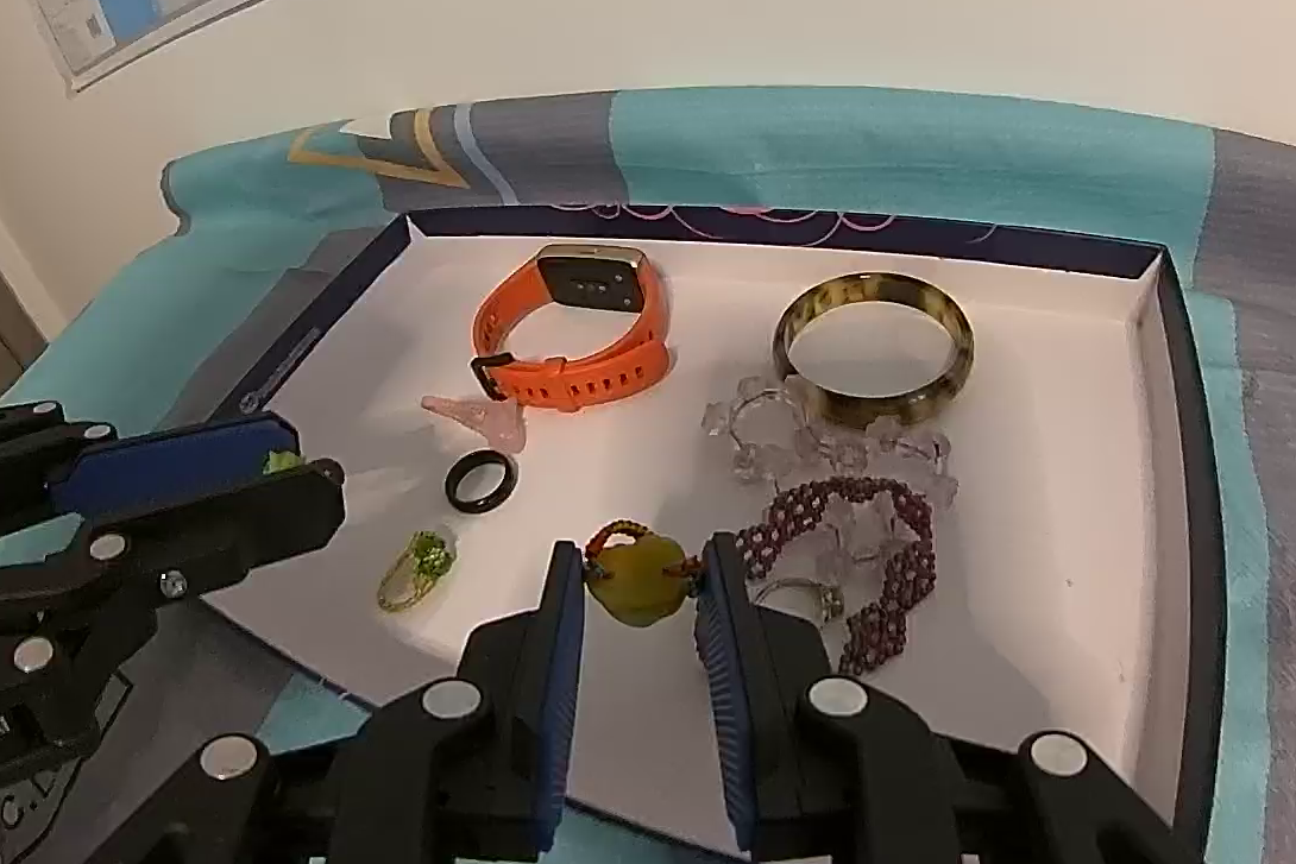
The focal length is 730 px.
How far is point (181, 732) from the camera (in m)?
0.174
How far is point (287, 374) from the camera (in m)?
0.257
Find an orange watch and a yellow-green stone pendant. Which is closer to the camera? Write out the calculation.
Orange watch: pixel (574, 335), depth ~ 25.8 cm
Yellow-green stone pendant: pixel (642, 591), depth ~ 11.9 cm
Comparison: 11.9 < 25.8
Answer: yellow-green stone pendant
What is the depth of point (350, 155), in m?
0.394
